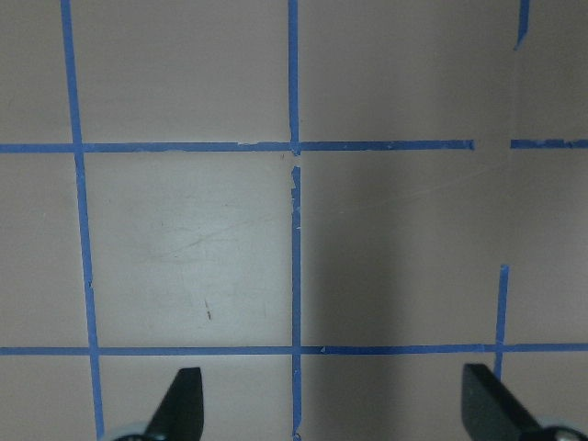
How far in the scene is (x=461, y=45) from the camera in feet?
1.48

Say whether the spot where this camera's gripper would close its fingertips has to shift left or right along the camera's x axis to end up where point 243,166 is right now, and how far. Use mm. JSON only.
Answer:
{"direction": "left", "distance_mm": 70}

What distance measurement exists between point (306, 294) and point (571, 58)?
38.5cm

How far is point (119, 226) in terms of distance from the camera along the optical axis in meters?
0.48

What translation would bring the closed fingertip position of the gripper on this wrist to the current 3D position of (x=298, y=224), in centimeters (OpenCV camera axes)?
(-1.1, -5.5, 32.0)

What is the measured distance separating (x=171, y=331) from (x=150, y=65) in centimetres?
29.8

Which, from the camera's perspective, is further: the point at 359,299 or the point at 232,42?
the point at 359,299

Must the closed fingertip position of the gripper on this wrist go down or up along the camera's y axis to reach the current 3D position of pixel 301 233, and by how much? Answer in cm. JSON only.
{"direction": "up", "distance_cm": 4.4}

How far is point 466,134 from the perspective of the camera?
0.46 metres

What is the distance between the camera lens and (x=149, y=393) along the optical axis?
512 mm

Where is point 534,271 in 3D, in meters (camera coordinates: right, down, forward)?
(0.273, 0.057, 0.489)

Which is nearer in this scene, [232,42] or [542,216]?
[232,42]

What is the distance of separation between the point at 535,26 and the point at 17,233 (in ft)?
2.00

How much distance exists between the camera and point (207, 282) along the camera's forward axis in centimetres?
49.0

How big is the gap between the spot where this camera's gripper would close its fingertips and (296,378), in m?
0.37

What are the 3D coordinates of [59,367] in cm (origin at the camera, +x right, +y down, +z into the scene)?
(-28.3, 17.4, 50.7)

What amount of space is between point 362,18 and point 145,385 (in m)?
0.48

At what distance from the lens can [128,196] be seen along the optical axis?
47.4 centimetres

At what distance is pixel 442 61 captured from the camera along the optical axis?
452 millimetres

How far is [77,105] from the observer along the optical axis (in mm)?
459

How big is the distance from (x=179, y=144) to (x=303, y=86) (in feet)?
0.49

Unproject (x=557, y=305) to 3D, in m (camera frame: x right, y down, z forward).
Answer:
(0.304, 0.097, 0.495)

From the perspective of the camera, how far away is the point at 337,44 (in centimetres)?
45.0

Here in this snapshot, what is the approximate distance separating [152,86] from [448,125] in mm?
321
